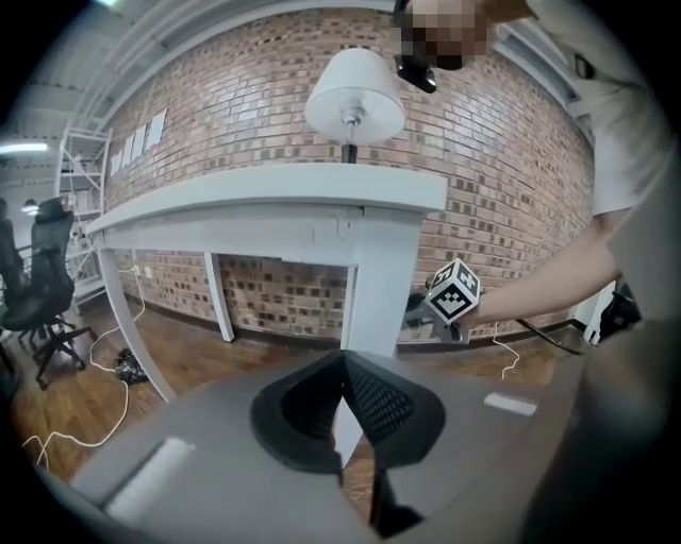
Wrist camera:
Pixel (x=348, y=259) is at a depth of 5.2 inches.
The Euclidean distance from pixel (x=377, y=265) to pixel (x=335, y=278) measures 25.4 inches.
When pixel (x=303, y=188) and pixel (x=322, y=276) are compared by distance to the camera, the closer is pixel (x=303, y=188).
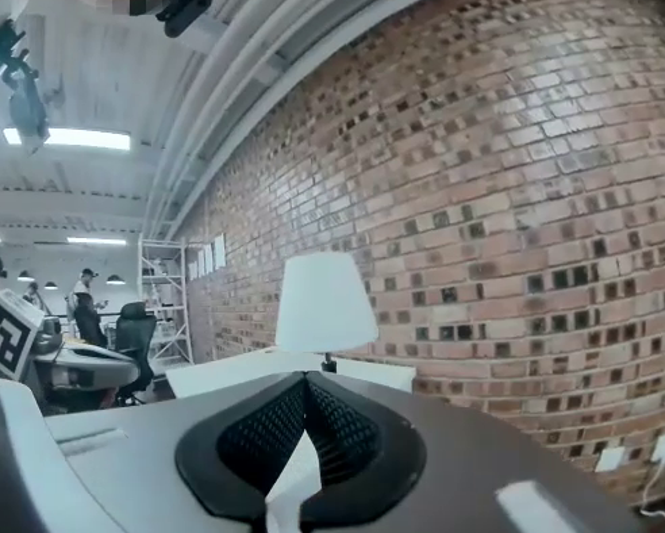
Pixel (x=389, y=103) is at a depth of 28.4 inches.
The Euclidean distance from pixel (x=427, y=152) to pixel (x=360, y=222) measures 14.2 inches.
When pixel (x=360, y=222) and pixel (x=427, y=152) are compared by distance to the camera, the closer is pixel (x=427, y=152).
